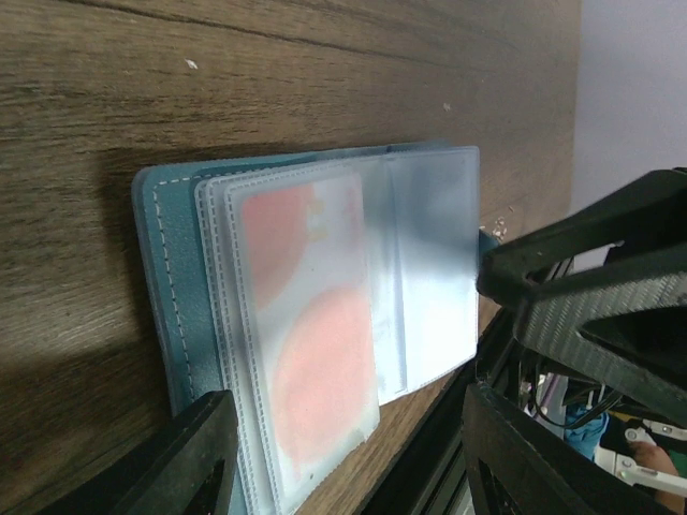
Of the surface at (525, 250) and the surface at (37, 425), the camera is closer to the surface at (37, 425).
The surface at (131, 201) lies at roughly 0.086 m from the camera.
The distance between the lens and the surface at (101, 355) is 0.084 m.
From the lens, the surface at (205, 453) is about 0.076 m away.
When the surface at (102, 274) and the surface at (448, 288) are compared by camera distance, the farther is the surface at (448, 288).
